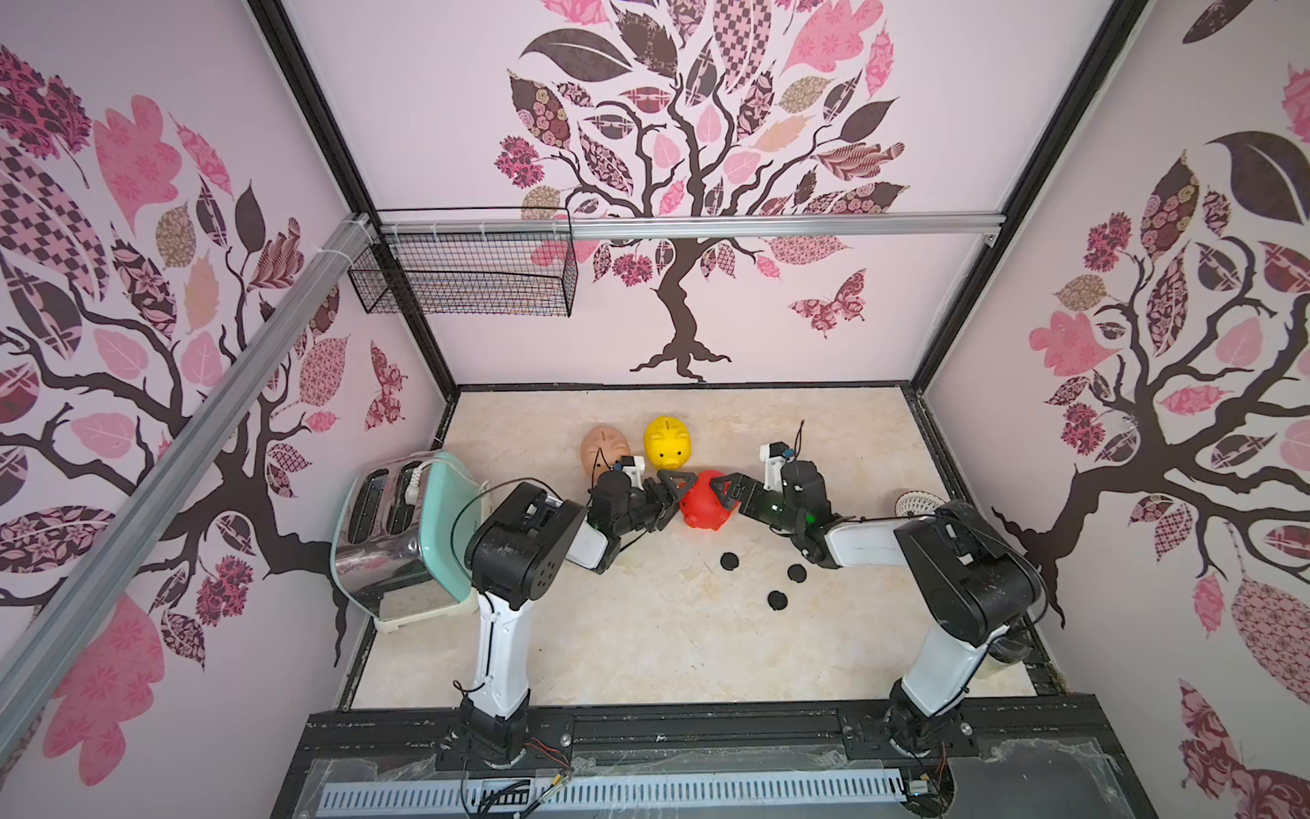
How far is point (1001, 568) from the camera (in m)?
0.509
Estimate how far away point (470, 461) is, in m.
1.092
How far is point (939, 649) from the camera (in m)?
0.574
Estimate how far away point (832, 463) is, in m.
1.098
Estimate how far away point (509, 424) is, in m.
1.169
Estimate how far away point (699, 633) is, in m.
0.862
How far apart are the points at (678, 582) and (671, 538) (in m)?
0.092
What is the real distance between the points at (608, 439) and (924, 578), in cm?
63.6
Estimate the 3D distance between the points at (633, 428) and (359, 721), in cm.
72.5
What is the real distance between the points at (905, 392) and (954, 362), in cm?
13.0
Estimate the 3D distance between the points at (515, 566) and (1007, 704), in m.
0.803
